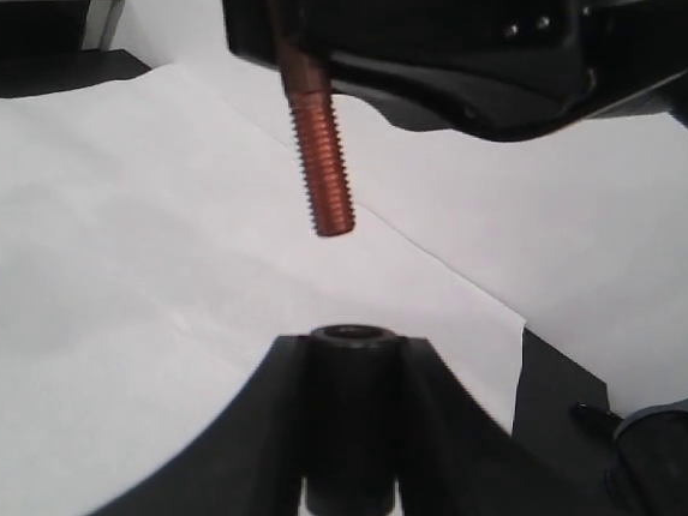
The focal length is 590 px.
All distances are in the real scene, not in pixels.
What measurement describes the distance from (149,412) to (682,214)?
1.813ft

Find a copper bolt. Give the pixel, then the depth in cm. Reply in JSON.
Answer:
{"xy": [321, 163], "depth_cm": 10.8}

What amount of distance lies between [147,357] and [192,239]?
0.15m

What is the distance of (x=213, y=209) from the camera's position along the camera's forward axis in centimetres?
60.4

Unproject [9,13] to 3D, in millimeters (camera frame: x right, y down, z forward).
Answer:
(-350, -256, 614)

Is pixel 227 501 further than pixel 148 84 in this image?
No

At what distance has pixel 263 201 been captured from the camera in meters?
0.66

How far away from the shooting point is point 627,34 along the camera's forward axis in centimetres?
13.0

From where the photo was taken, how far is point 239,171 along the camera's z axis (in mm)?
683

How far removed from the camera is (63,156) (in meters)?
0.55

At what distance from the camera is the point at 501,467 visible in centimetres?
7.4

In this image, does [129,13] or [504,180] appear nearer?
[504,180]

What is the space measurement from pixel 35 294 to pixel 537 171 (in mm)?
510

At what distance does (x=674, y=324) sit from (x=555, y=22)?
25.76 inches

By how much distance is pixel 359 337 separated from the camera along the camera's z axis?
4.39 inches

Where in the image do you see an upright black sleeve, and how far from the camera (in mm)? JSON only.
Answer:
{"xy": [350, 441], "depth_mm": 106}

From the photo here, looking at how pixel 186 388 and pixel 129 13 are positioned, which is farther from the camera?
pixel 129 13

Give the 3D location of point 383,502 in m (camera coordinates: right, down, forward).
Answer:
(0.007, 0.043, 0.109)

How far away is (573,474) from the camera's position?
0.58 meters
